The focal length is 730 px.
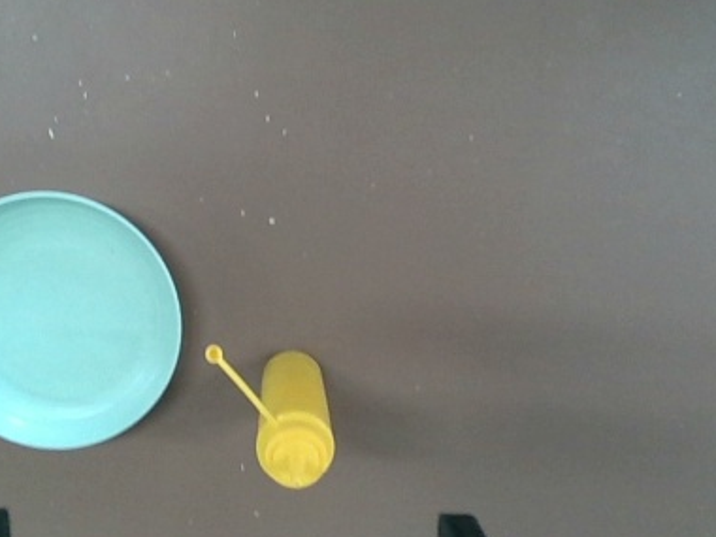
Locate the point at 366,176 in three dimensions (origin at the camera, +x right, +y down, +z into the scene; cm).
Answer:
(0.5, -7.0, 56.1)

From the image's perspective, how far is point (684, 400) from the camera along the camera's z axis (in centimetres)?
61.8

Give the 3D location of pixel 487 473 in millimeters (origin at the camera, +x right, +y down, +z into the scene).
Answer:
(104, 168, 610)

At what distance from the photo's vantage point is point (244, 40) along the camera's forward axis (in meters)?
0.534

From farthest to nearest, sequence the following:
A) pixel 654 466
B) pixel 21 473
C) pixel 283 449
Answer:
pixel 654 466, pixel 21 473, pixel 283 449

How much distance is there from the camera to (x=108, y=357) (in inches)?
21.97

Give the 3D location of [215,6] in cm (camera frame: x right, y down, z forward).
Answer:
(-10.5, -19.3, 52.8)

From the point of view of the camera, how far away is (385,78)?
55.0 cm

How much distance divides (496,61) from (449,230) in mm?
131

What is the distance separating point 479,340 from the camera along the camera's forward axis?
1.937ft

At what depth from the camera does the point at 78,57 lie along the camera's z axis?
52.3 cm

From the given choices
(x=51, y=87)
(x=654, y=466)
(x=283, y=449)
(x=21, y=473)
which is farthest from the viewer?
(x=654, y=466)

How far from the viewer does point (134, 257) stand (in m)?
0.544

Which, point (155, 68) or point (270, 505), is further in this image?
point (270, 505)

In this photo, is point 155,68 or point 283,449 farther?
point 155,68

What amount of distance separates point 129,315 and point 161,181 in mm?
107

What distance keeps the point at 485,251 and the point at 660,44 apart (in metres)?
0.201

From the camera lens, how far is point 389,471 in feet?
1.975

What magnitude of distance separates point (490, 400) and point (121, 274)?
30.9 cm

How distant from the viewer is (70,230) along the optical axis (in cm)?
53.7

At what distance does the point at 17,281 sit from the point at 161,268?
117mm

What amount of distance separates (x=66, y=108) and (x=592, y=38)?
39.7 cm

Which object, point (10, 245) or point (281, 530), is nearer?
point (10, 245)
